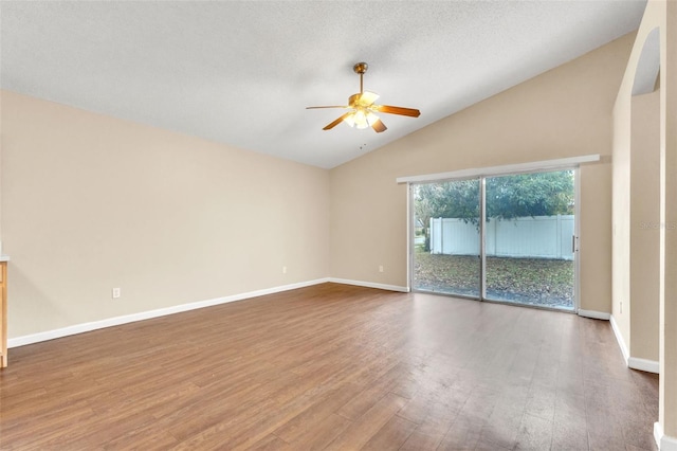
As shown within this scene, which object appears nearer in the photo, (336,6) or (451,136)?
(336,6)

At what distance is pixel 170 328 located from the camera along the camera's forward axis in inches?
146

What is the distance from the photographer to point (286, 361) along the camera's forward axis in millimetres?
2793

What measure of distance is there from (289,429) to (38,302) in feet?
10.7

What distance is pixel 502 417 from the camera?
196 cm

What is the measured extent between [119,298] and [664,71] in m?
5.32

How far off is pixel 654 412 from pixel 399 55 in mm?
3687

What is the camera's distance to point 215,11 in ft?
8.21

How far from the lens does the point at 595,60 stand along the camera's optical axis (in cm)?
415

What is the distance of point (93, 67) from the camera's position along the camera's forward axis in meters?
2.95

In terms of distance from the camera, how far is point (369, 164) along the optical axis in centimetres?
628

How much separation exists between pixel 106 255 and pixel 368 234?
4.27 metres

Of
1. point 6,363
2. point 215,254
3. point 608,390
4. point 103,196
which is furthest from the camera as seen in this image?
point 215,254

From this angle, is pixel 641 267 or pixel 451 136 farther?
pixel 451 136

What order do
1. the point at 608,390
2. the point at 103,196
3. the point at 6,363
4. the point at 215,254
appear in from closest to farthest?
the point at 608,390 < the point at 6,363 < the point at 103,196 < the point at 215,254

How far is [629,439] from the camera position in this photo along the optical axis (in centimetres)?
175

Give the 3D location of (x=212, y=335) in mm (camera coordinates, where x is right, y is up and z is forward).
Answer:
(-1417, -1228, 3490)

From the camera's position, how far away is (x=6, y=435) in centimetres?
179

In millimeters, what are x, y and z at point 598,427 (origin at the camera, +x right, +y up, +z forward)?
(1556, -1208, 1865)

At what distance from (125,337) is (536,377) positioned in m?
4.04

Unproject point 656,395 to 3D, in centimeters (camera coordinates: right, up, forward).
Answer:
(225, -120, 221)

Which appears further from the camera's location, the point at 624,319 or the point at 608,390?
the point at 624,319

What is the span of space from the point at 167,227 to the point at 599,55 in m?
6.25
